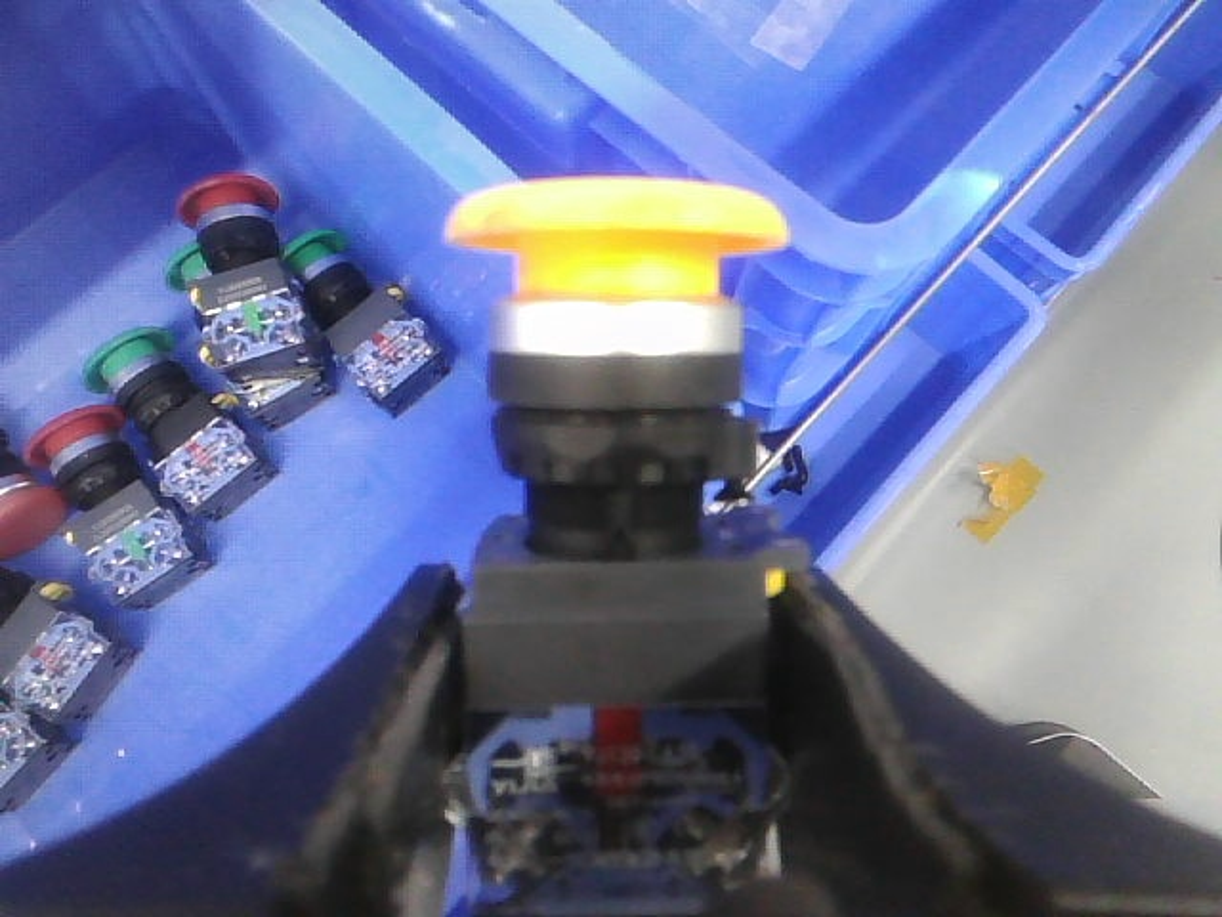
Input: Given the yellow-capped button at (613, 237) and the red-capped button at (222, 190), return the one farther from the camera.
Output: The red-capped button.
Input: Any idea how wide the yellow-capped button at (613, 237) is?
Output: About 0.012 m.
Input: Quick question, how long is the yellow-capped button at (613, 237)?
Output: About 0.037 m.
